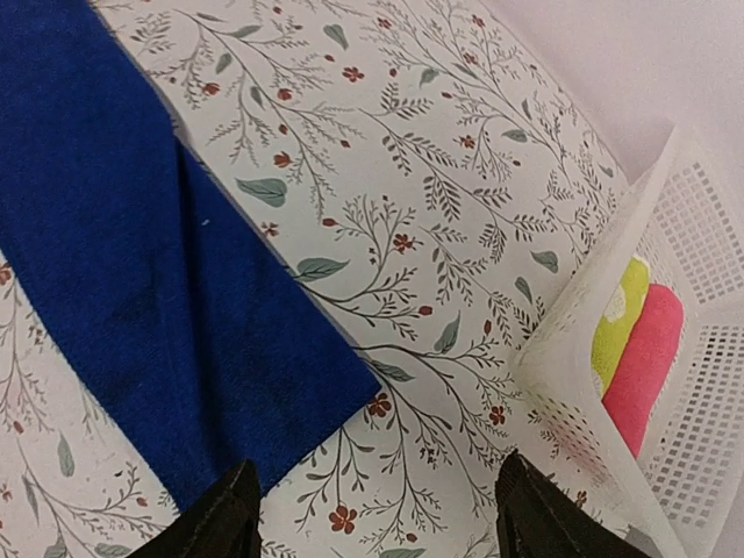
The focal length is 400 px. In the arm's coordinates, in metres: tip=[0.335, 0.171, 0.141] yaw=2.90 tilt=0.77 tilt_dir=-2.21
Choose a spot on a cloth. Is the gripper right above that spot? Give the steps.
Cloth: pixel (200, 345)
Spot straight below the gripper: (298, 425)
Error right in the picture ≈ -0.056 m
Error up in the picture ≈ 0.043 m
Picture right, in the arm's axes = (cos(yaw), sin(yaw)) = (cos(2.90), sin(2.90)) = (-0.971, 0.239)
Picture up, in the arm's axes = (-sin(yaw), cos(yaw)) = (-0.239, -0.971)
Move = error right × picture right + error up × picture up = -0.056 × (-0.971, 0.239) + 0.043 × (-0.239, -0.971) = (0.044, -0.055) m
Goal = tip + move = (0.335, 0.171) + (0.044, -0.055) = (0.379, 0.116) m
Length of the move = √(0.044² + (-0.055)²) = 0.070 m
Lined up (within 0.02 m)? 0.070 ≥ 0.02, so no
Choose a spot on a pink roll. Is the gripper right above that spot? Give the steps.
Pink roll: pixel (644, 366)
Spot straight below the gripper: (298, 425)
Error right in the picture ≈ 0.229 m
Error up in the picture ≈ 0.020 m
Picture right, in the arm's axes = (cos(yaw), sin(yaw)) = (cos(2.90), sin(2.90)) = (-0.971, 0.239)
Picture up, in the arm's axes = (-sin(yaw), cos(yaw)) = (-0.239, -0.971)
Move = error right × picture right + error up × picture up = 0.229 × (-0.971, 0.239) + 0.020 × (-0.239, -0.971) = (-0.227, 0.035) m
Goal = tip + move = (0.335, 0.171) + (-0.227, 0.035) = (0.108, 0.206) m
Length of the move = √((-0.227)² + 0.035²) = 0.230 m
Lined up (within 0.02 m)? 0.230 ≥ 0.02, so no
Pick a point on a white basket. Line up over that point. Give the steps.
White basket: pixel (675, 217)
Spot straight below the gripper: (298, 425)
Error right in the picture ≈ 0.392 m
Error up in the picture ≈ 0.172 m
Picture right, in the arm's axes = (cos(yaw), sin(yaw)) = (cos(2.90), sin(2.90)) = (-0.971, 0.239)
Picture up, in the arm's axes = (-sin(yaw), cos(yaw)) = (-0.239, -0.971)
Move = error right × picture right + error up × picture up = 0.392 × (-0.971, 0.239) + 0.172 × (-0.239, -0.971) = (-0.422, -0.073) m
Goal = tip + move = (0.335, 0.171) + (-0.422, -0.073) = (-0.087, 0.098) m
Length of the move = √((-0.422)² + (-0.073)²) = 0.428 m
Lined up before the move (within 0.02 m)? 0.428 ≥ 0.02, so no
